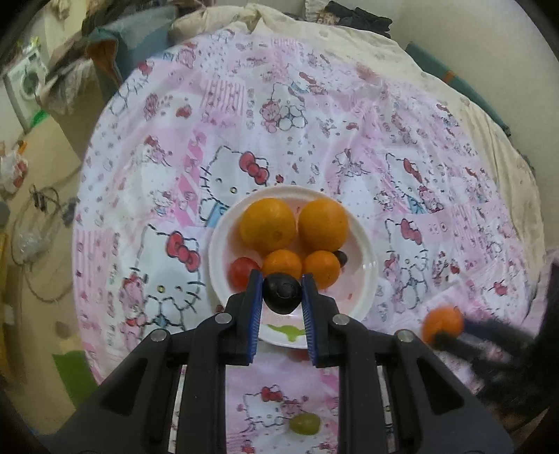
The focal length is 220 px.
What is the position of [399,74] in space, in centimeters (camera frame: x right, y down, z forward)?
(56.0, -70.4, 71.3)

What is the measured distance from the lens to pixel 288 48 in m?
0.467

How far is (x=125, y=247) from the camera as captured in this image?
197 millimetres

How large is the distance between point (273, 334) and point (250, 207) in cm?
13.2

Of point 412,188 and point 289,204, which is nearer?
point 289,204

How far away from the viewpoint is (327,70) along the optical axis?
506 mm

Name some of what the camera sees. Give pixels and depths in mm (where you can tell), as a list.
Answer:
- white plate (363,244): 267 mm
- green grape (304,424)
- red tomato (241,270): 211 mm
- pink cartoon-cat tablecloth (297,132): 332 mm

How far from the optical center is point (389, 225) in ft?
0.960

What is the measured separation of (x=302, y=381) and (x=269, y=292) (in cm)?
15.9

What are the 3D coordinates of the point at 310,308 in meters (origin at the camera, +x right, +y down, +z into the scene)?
(0.013, 0.037, 0.089)

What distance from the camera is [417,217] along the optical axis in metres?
0.317

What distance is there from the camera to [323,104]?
411mm

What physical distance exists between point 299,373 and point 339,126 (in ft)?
1.401

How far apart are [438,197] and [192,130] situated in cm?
46.2

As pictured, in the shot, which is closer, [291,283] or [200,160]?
[291,283]

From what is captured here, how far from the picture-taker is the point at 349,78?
0.510m

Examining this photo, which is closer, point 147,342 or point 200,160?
point 147,342

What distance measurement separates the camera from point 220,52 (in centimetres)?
39.0
